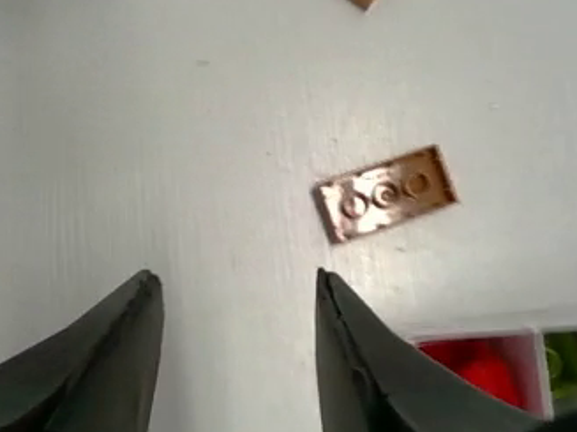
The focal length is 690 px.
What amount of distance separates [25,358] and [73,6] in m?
0.298

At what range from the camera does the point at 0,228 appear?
33.9cm

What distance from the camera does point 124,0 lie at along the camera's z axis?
0.356 m

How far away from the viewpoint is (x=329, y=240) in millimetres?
350

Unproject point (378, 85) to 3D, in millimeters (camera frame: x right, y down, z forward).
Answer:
(46, -68, 360)

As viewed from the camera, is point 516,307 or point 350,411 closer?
point 350,411

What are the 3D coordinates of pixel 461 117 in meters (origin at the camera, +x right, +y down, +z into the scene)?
(0.090, -0.051, 0.362)

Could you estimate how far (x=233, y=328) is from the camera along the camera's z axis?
342mm

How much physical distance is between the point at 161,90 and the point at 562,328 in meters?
0.218

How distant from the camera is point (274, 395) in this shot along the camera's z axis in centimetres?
34.0

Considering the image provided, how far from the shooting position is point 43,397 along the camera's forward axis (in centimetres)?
8.1

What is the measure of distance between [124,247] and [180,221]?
0.101ft

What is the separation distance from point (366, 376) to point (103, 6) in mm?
313

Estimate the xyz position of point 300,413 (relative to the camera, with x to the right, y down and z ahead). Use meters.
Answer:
(0.006, 0.097, 0.340)

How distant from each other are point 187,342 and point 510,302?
0.537ft

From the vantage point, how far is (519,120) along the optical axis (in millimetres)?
363

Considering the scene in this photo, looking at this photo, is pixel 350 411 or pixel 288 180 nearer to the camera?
pixel 350 411

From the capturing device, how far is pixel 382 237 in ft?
1.155

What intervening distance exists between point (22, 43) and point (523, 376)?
0.285 meters

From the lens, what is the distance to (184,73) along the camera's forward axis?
35.4cm

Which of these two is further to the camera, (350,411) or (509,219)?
(509,219)
